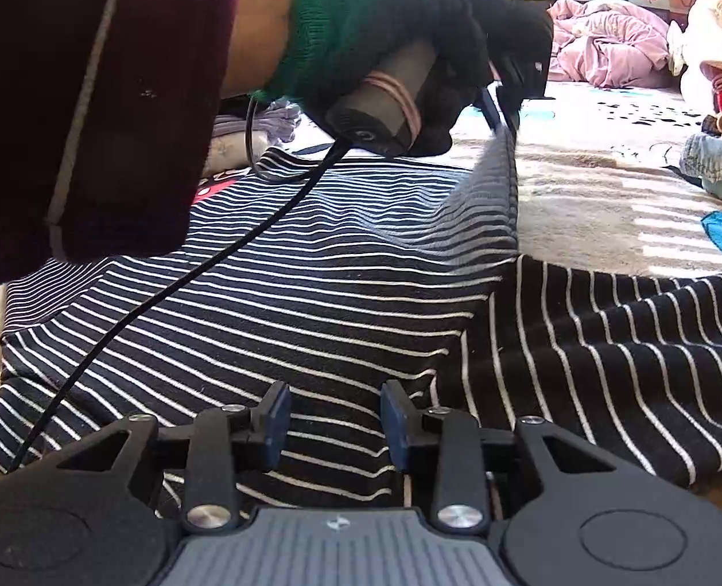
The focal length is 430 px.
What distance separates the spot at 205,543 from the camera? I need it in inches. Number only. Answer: 1.9
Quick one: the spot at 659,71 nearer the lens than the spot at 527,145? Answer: Nope.
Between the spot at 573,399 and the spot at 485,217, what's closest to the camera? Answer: spot at 573,399
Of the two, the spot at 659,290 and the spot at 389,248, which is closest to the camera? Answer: spot at 659,290
